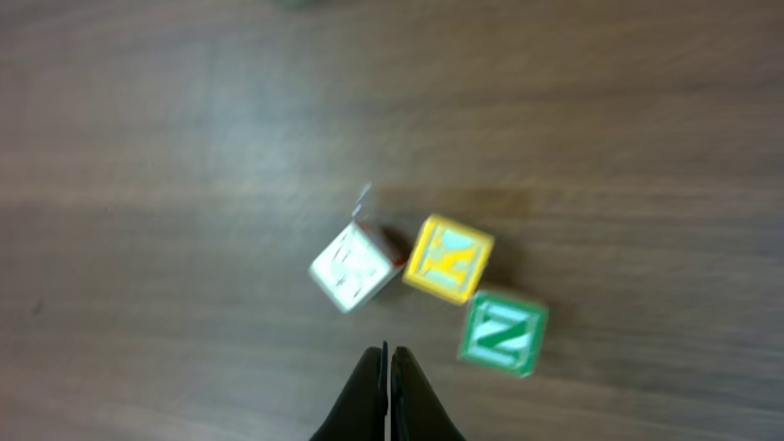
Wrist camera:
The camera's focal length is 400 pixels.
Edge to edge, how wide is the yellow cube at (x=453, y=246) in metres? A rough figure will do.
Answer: 0.03 m
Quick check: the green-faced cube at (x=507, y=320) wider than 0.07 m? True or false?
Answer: False
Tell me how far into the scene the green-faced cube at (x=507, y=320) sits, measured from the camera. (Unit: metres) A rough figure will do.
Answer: 0.16 m
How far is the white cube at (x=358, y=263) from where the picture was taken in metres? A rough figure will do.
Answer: 0.18 m
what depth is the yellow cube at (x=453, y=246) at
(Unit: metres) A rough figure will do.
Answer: 0.17 m
